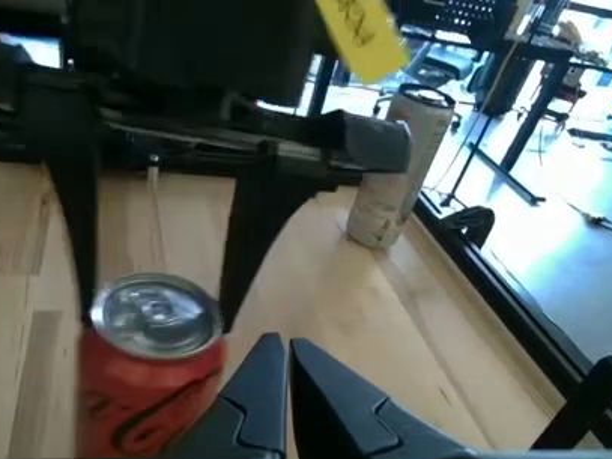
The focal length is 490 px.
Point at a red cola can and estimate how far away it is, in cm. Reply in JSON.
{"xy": [154, 346], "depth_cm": 19.1}
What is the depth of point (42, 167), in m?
0.513
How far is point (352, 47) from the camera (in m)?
0.132
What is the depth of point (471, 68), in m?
3.365
